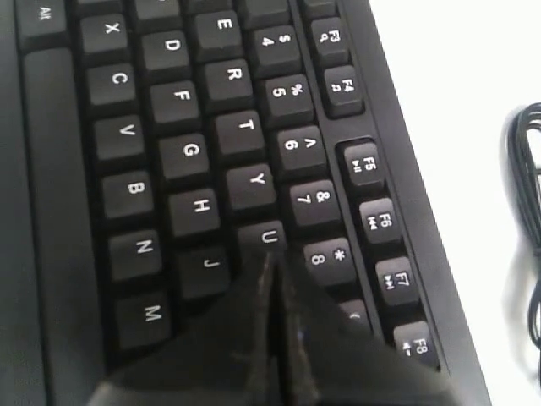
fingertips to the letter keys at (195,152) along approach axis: 2.8 centimeters.
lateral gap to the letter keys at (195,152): Left 2.5 centimeters.
